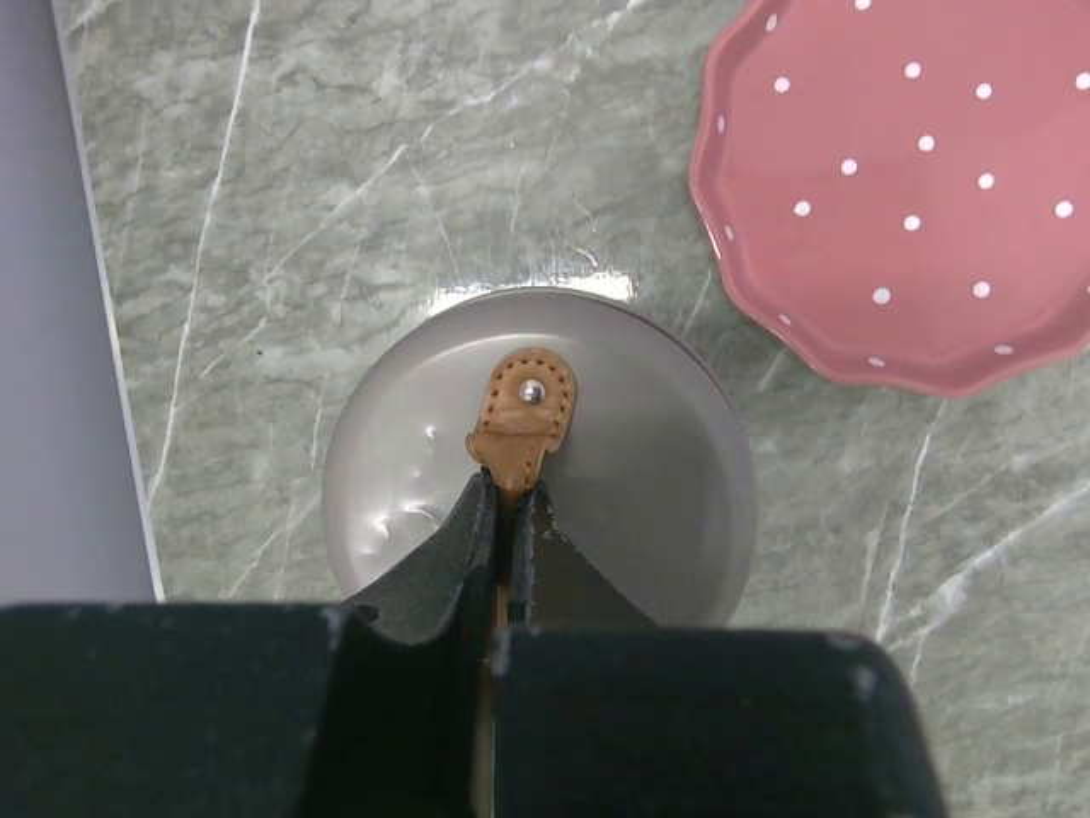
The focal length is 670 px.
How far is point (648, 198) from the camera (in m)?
0.30
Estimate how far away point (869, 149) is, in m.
0.28
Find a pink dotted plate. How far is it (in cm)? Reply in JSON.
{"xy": [891, 169], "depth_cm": 27.8}
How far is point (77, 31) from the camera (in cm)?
31.4
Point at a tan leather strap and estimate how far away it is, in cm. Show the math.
Position in the image: (516, 430)
Endpoints: (496, 484), (549, 350)
Size in pixels = √((549 - 496)² + (484 - 350)²) = 144 px
True size ≈ 3.2 cm
Depth = focal length · true size / size in pixels = 670 · 3.2 / 144 = 14.9 cm
